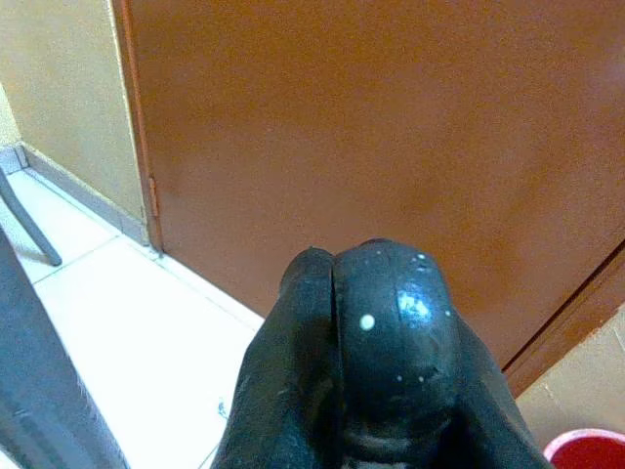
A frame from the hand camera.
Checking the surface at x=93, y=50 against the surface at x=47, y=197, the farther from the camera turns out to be the surface at x=47, y=197.
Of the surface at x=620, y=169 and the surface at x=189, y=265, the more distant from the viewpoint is the surface at x=189, y=265.
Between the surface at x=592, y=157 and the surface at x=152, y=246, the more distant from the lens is the surface at x=152, y=246.
